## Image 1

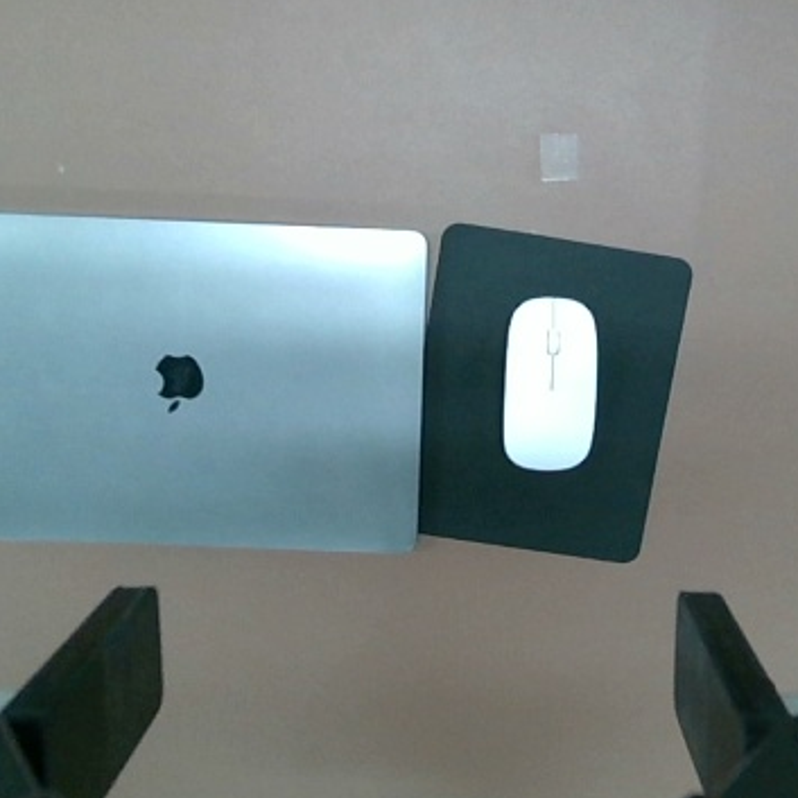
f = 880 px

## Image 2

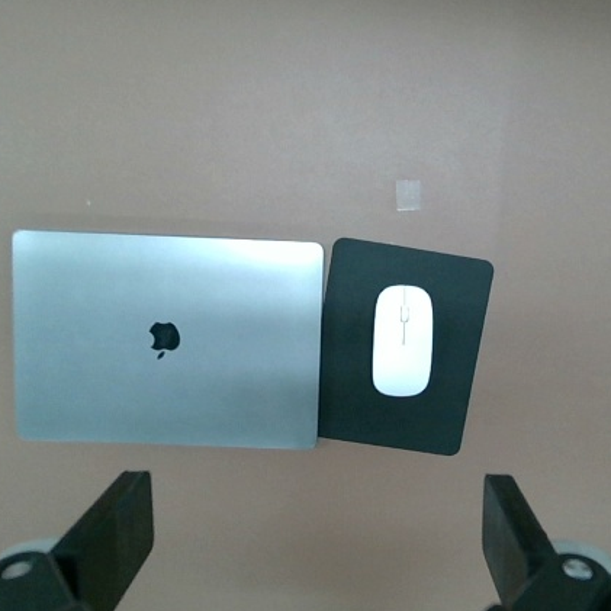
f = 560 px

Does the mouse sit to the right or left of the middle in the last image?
Right
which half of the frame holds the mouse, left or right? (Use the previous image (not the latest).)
Right
